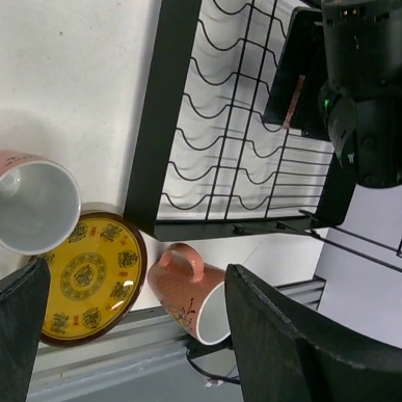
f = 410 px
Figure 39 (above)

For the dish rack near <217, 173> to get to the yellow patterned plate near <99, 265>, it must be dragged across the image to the left.
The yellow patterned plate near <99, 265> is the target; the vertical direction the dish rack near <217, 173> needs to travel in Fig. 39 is down.
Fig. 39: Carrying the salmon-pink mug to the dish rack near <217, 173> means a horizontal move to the right in the frame.
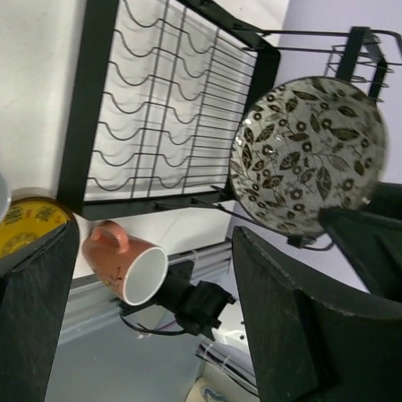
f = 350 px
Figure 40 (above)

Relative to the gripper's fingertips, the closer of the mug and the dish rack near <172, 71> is the mug.
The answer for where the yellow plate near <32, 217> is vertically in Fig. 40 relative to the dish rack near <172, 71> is down.
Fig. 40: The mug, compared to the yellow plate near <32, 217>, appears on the right side in the image.
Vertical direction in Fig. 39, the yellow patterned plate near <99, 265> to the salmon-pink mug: up.
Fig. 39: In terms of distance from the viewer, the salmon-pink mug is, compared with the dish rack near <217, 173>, closer.
